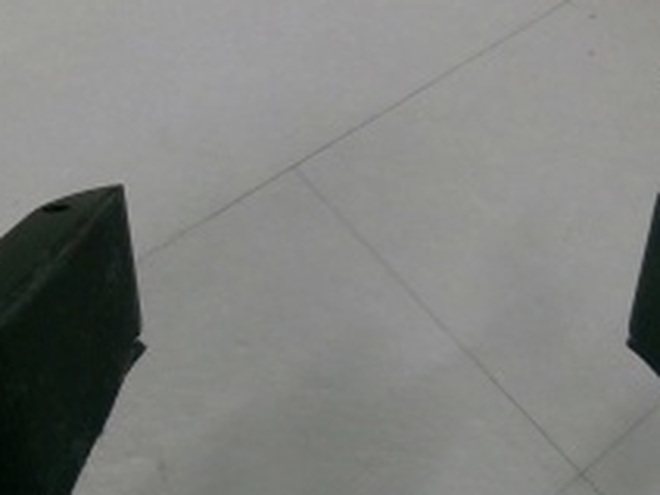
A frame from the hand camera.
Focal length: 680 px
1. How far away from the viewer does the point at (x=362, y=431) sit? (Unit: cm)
12.8
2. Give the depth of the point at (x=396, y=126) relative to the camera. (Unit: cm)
16.9
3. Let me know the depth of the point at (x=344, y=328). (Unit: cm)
14.0
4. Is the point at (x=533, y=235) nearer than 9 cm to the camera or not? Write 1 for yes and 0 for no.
0
